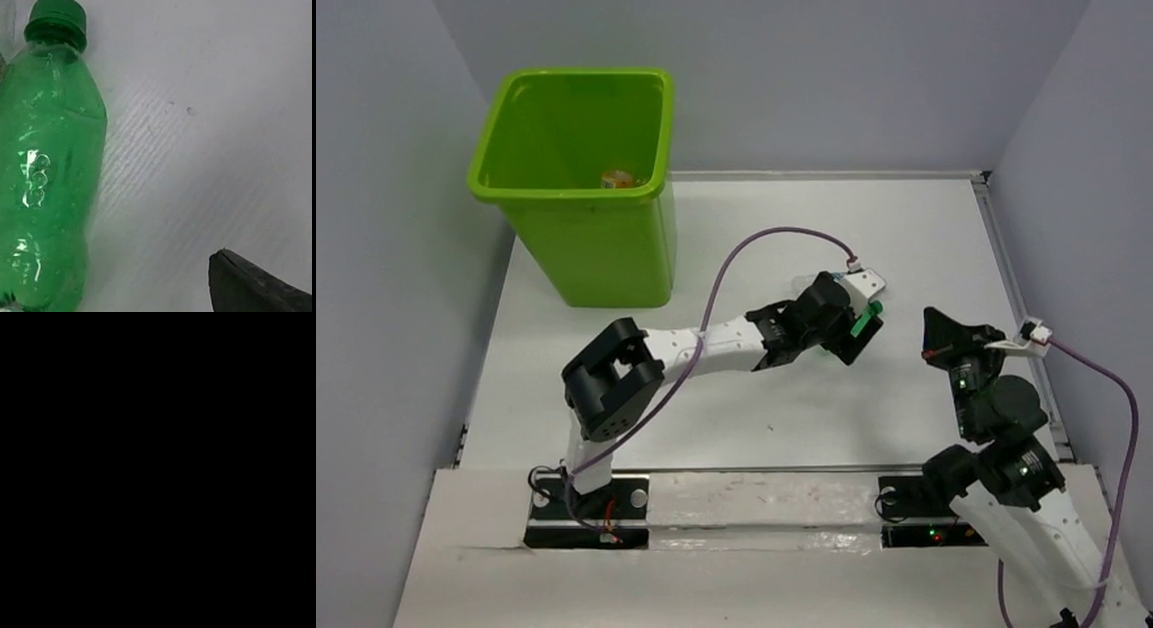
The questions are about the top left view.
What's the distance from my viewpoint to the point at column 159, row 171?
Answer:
I'd estimate 25.6 centimeters.
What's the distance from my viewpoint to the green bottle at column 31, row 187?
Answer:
I'd estimate 19.1 centimeters.
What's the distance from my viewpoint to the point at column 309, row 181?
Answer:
I'd estimate 26.4 centimeters.
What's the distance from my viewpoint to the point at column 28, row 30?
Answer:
I'd estimate 24.0 centimeters.
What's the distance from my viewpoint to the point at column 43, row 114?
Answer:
I'd estimate 20.6 centimeters.
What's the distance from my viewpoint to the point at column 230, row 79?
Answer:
I'd estimate 27.2 centimeters.
